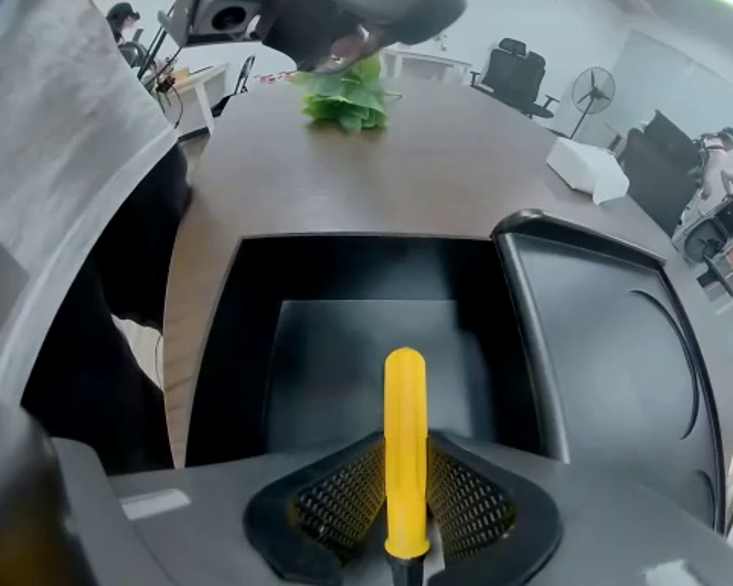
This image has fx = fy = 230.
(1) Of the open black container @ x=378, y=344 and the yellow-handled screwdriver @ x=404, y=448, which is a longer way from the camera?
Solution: the open black container
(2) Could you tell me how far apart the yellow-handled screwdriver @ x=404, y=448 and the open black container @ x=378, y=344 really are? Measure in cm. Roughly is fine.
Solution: approximately 6 centimeters
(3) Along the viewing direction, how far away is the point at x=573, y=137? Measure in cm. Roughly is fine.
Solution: approximately 229 centimeters
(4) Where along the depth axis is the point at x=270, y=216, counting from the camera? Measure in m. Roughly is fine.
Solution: approximately 0.20 meters
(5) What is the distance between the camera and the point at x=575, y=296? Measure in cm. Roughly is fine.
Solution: approximately 8 centimeters
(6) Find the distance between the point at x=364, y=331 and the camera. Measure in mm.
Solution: approximately 134 millimeters
